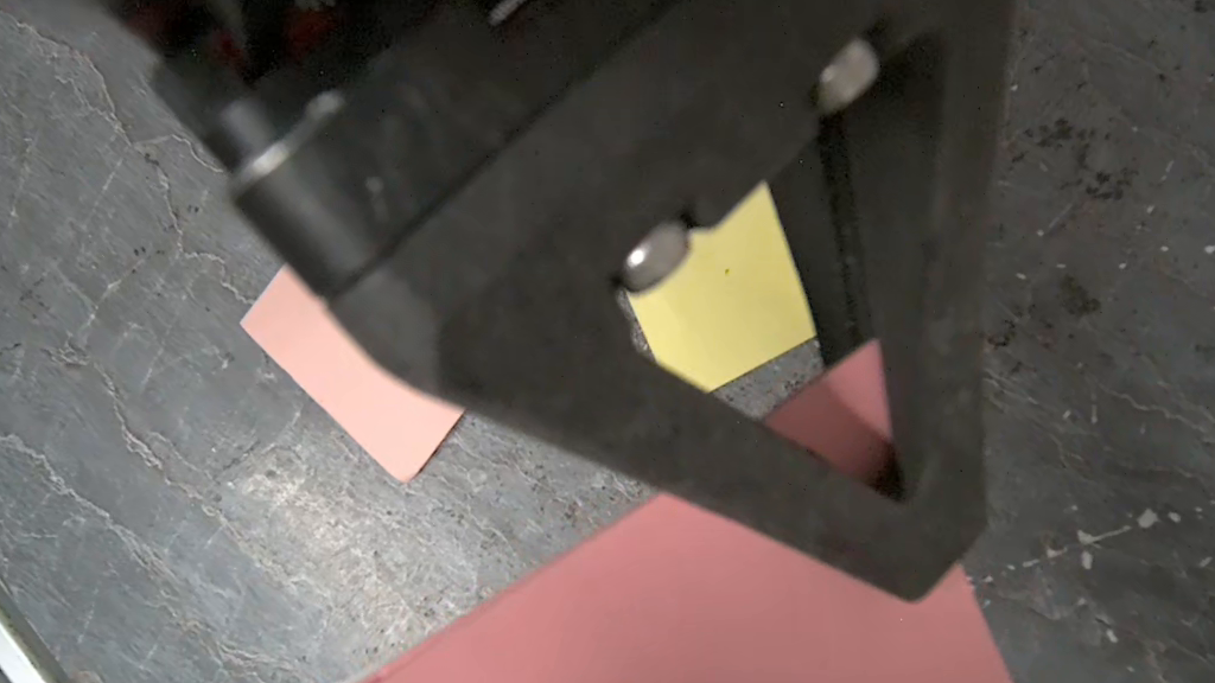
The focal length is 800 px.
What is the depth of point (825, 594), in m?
0.103
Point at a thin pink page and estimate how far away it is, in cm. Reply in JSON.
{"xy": [396, 421], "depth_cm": 25.0}
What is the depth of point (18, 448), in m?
0.263
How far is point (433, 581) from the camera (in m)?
0.249
